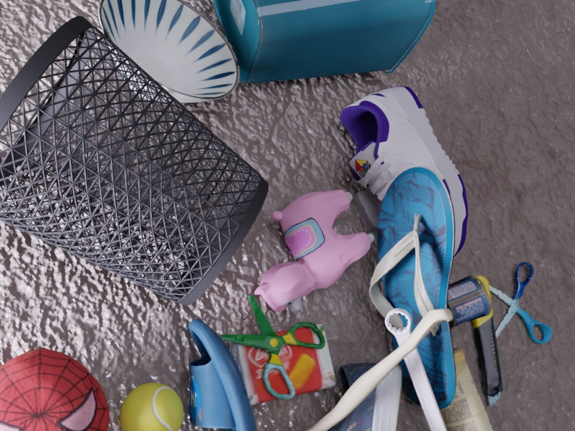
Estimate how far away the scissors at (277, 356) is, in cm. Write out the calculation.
Edges: (251, 294), (283, 399)
Real size parallel to the image plane ≈ 12.4 cm
Apparent size = √((283 − 251)² + (399 − 294)²) = 110 px
Focal length ≈ 660 px
Depth = focal length × real size / apparent size = 660 × 12.4 / 110 = 74.4 cm
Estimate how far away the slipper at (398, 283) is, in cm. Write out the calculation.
Edges: (414, 167), (416, 402)
Real size parallel to the image plane ≈ 28.0 cm
Apparent size = √((416 − 414)² + (402 − 167)²) = 235 px
Depth = focal length × real size / apparent size = 660 × 28.0 / 235 = 78.6 cm
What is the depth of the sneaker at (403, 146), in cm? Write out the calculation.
Edges: (369, 94), (456, 253)
Real size parallel to the image plane ≈ 23.1 cm
Apparent size = √((456 − 369)² + (253 − 94)²) = 181 px
Depth = focal length × real size / apparent size = 660 × 23.1 / 181 = 84.2 cm
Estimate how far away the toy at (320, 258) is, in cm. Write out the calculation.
Edges: (254, 294), (370, 233)
Real size parallel to the image plane ≈ 15.9 cm
Apparent size = √((370 − 254)² + (294 − 233)²) = 131 px
Depth = focal length × real size / apparent size = 660 × 15.9 / 131 = 80.1 cm
